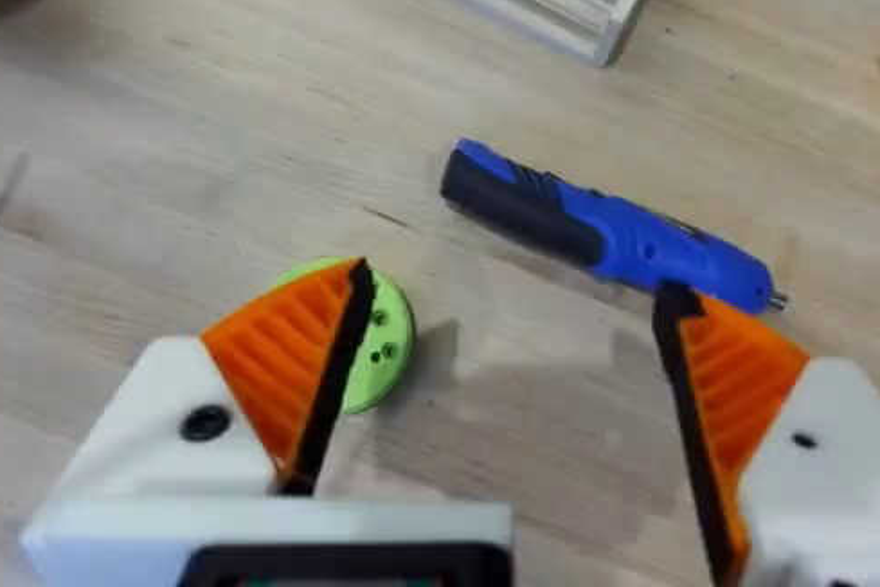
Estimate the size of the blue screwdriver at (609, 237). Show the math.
Real size ~ 22.1 cm
Edge pixels: (445, 171), (780, 306)
Apparent size = sqrt((780 - 445)**2 + (306 - 171)**2) = 361 px
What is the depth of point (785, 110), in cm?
44.0
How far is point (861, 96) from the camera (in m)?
0.447
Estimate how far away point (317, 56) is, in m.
0.422
